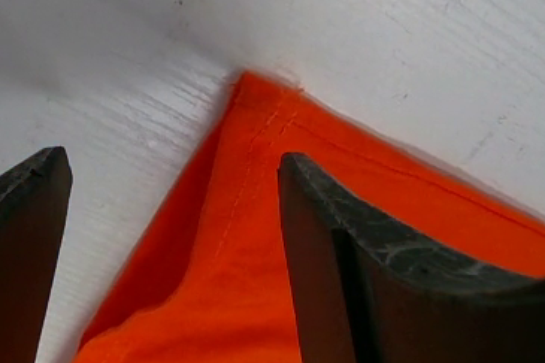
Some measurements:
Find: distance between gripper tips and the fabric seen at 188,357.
The gap is 10.9 cm.
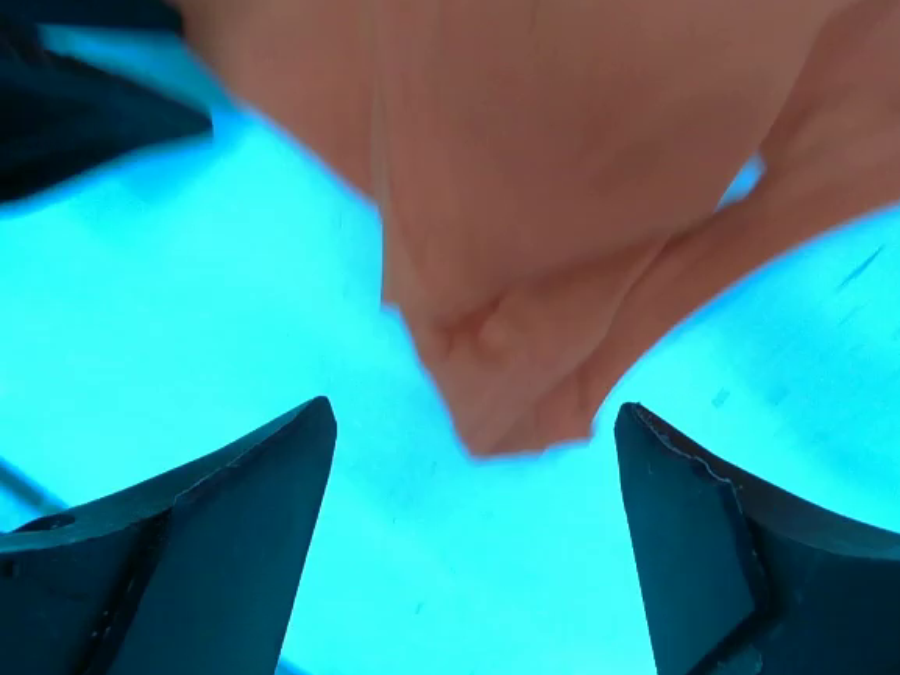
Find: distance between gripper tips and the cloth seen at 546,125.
The gap is 12.2 cm.
